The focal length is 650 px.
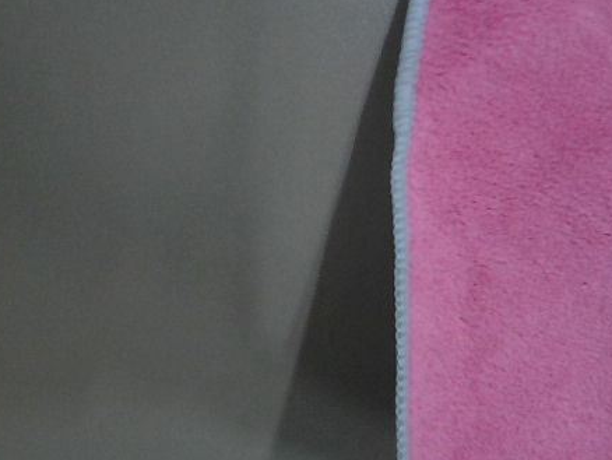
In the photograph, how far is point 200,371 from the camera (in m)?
0.197

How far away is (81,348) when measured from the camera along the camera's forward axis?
189 millimetres

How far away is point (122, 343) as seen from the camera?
191 mm

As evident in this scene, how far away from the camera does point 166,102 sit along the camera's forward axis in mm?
193

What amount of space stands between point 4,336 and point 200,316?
0.170ft

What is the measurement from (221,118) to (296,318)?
6.5 centimetres

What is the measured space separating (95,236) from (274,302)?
55 millimetres

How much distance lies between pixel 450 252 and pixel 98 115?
114 mm

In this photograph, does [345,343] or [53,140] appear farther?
[345,343]

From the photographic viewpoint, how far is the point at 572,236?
0.723 feet

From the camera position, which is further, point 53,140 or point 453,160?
point 453,160

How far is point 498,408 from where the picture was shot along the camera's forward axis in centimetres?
20.7

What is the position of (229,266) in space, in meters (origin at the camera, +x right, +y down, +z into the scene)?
(-0.023, 0.011, 0.198)

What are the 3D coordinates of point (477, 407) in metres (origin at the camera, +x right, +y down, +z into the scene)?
(0.055, 0.057, 0.204)

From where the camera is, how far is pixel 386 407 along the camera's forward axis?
210 millimetres

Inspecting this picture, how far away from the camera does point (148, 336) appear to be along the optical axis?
7.60 inches

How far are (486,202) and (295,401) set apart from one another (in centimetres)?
8.9

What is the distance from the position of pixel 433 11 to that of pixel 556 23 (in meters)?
0.046

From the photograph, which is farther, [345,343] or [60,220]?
[345,343]

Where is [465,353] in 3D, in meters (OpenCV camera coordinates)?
(0.051, 0.039, 0.205)

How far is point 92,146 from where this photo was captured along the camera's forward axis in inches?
7.40
